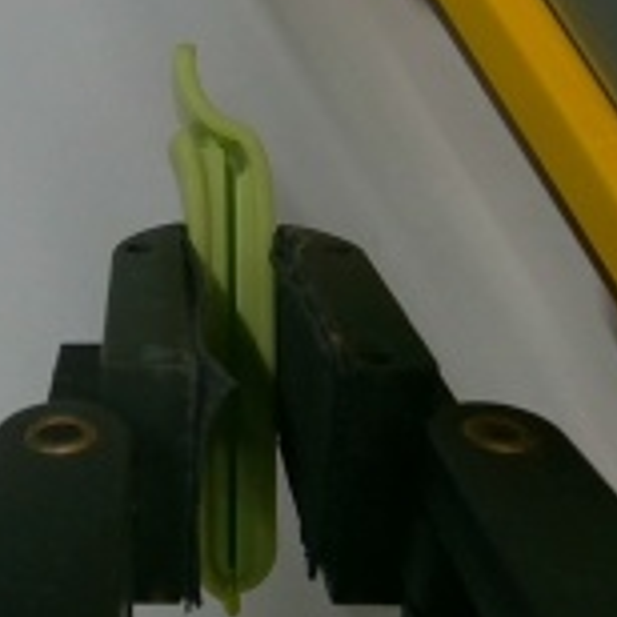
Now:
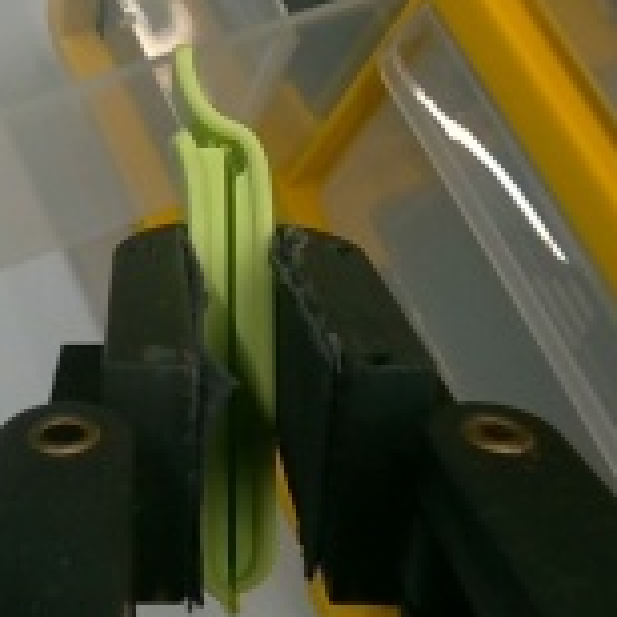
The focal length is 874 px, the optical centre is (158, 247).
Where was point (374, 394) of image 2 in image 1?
on the gripper
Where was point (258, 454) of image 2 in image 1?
on the gripper
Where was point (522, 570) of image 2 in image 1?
on the gripper
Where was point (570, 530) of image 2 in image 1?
on the gripper
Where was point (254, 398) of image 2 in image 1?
moved
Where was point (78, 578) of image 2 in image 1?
on the gripper
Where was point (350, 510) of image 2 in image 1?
on the gripper
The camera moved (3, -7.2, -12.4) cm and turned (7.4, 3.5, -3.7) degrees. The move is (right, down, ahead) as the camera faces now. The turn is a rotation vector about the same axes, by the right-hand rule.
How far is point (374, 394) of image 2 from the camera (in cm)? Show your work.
Match in image 1: it moves with the camera, so can't triangulate
Depth by eye ≈ 7.3 cm
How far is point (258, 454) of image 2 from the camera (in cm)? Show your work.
Match in image 1: it moves with the camera, so can't triangulate
Depth by eye ≈ 9.2 cm
